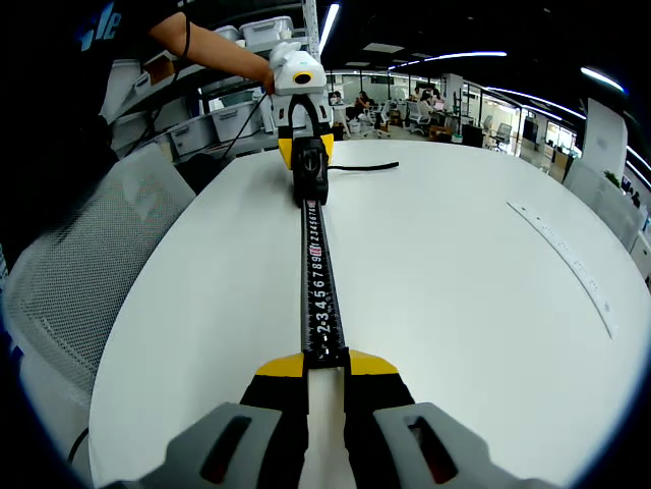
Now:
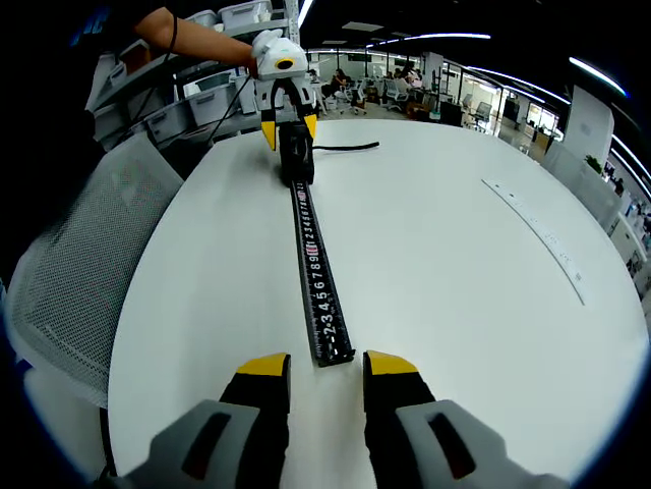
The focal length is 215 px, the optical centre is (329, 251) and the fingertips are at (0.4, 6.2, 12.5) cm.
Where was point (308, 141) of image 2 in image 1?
[323, 157]
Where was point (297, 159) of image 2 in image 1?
[310, 175]
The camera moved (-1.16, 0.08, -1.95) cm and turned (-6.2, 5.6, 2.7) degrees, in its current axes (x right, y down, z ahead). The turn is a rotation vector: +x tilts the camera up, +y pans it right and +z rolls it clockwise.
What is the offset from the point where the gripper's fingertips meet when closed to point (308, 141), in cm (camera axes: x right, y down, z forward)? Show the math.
Match in image 1: (323, 157)
Lens distortion: too large to triangulate
Estimated depth ≈ 26.7 cm
Right of the camera ≈ -2.9 cm
Down from the camera ≈ -15.2 cm
From the fingertips = (right, down, depth) − fingertips = (-2.9, -15.2, 26.7) − (0.4, 6.2, 12.5) = (-3.3, -21.4, 14.2) cm
Between the fingers? no
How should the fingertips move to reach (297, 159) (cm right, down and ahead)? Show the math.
Match in image 1: (310, 175)
Lens distortion: too large to triangulate
Estimated depth ≈ 26.8 cm
Right of the camera ≈ -4.3 cm
Down from the camera ≈ -12.4 cm
From the fingertips = (right, down, depth) − fingertips = (-4.3, -12.4, 26.8) − (0.4, 6.2, 12.5) = (-4.7, -18.6, 14.3) cm
Between the fingers? no
